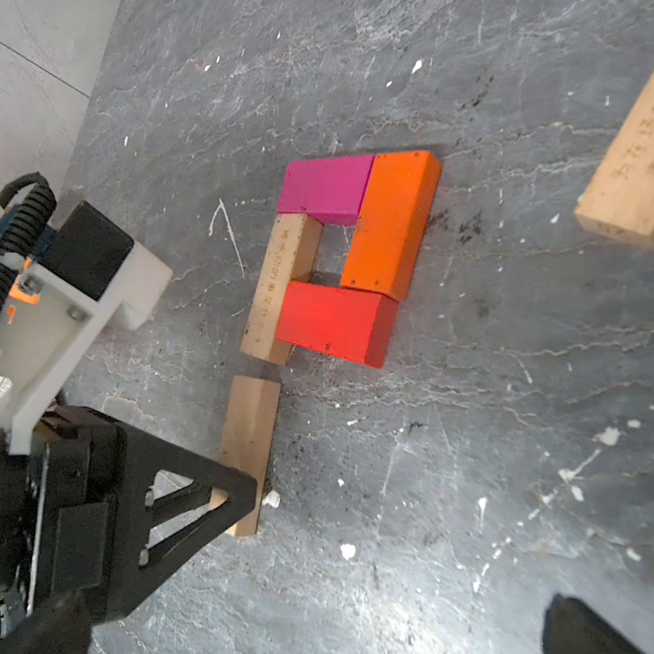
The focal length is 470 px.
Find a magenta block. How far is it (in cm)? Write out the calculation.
Position in the image: (326, 184)
Edges: (317, 220), (331, 158)
Size in pixels = √((331 - 317)² + (220 - 158)²) = 64 px
Physical size ≈ 3.1 cm
Depth = focal length × physical size / size in pixels = 470 × 3.1 / 64 = 22.8 cm
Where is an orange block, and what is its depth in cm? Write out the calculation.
Position in the image: (400, 187)
Edges: (373, 291), (410, 152)
Size in pixels = √((410 - 373)² + (291 - 152)²) = 144 px
Physical size ≈ 6.0 cm
Depth = focal length × physical size / size in pixels = 470 × 6.0 / 144 = 19.6 cm
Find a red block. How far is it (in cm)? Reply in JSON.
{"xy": [340, 322], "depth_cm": 21.7}
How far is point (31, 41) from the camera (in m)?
0.56
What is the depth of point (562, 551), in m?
0.15
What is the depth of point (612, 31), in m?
0.18
